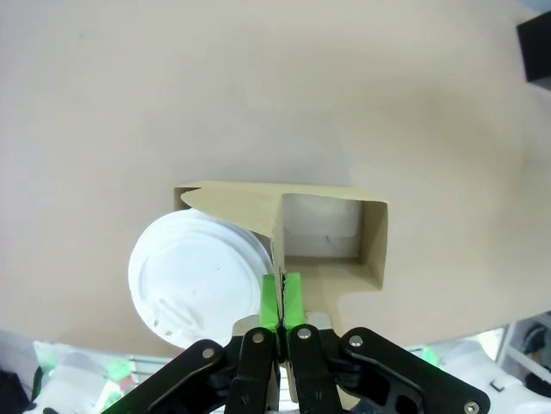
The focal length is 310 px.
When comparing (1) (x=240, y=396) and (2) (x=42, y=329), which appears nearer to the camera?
(1) (x=240, y=396)

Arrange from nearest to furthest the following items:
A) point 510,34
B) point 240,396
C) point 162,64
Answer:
point 240,396, point 162,64, point 510,34

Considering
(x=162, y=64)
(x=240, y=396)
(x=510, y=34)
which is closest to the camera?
(x=240, y=396)

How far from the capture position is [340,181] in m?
0.37

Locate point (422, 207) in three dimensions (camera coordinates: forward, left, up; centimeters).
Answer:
(38.7, -19.7, 0.6)

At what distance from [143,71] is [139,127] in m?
0.07

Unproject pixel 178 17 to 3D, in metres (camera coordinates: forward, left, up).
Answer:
(0.324, 0.120, 0.241)

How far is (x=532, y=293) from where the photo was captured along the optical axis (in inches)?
17.40

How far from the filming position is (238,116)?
348mm

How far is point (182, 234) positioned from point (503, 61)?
54.6cm

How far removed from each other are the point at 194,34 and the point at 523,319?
0.74 meters

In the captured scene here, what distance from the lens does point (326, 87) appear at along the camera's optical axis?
355mm

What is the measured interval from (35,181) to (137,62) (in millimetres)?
206

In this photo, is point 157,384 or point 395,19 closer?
point 157,384

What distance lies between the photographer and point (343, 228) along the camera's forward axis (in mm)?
367

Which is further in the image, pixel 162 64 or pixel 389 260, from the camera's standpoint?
pixel 389 260

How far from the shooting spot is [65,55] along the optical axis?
31.1 cm

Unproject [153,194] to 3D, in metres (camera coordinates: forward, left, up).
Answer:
(0.348, 0.143, 0.020)

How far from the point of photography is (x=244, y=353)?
0.10m

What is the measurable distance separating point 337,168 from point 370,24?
204 mm

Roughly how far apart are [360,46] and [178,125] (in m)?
0.25

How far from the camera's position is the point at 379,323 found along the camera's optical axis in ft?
1.32

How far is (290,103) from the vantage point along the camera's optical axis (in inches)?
13.90
